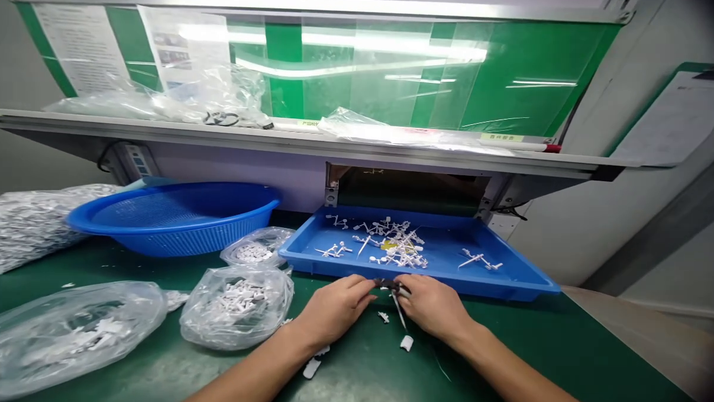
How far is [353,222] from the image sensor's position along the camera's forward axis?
647 mm

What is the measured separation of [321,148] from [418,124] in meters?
0.292

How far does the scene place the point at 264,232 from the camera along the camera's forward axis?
518 millimetres

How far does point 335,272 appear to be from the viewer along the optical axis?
0.428 metres

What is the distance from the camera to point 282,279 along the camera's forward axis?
348 mm

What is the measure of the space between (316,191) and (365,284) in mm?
477

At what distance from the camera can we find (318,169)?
659 millimetres

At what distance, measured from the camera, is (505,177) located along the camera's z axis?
0.606m

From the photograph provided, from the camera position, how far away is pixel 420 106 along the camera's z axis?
493 mm

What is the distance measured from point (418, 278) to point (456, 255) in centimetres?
27.0

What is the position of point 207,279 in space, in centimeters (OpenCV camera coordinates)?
(-26.7, 18.6, 34.3)

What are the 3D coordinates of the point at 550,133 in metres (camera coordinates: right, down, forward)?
(0.519, -0.239, 0.493)

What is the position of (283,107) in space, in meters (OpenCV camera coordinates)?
(-0.240, -0.405, 0.614)

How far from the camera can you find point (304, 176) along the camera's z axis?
668 mm

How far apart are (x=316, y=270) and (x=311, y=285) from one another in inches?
1.61

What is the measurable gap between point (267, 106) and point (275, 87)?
0.091 m

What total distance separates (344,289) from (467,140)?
20.20 inches

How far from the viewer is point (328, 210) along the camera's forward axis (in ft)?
2.404
